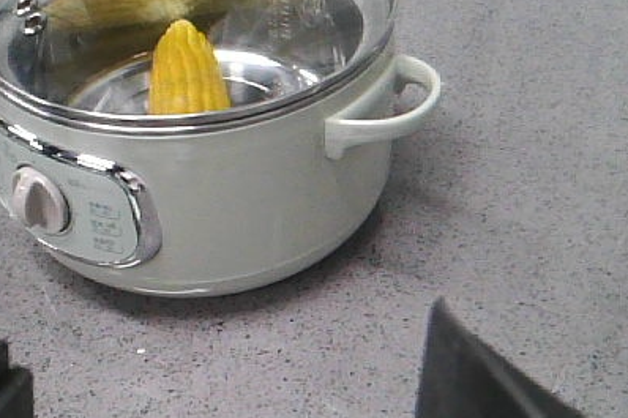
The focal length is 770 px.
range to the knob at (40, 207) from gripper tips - 11.9 in.
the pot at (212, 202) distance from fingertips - 10.5 in.
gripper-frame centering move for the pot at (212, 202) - Left: 0.1 in, down: 3.0 in.
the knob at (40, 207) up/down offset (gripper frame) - Down: 3.4 in.
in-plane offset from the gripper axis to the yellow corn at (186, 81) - Left: 0.6 in, down: 1.5 in.
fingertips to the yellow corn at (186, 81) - 14.1 in.
